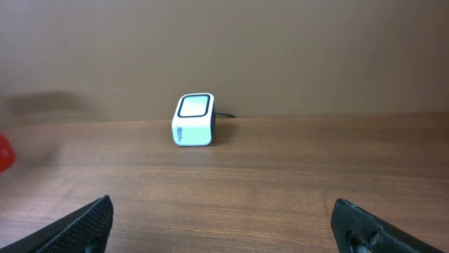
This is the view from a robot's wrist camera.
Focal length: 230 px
Q: By how much, and which way, is the scanner @ (193, 119) off to the side of the gripper?
A: Left by 6.8 cm
Q: The scanner @ (193, 119): still ahead of the fingertips after they advance 30 cm in the direction they face?
A: Yes
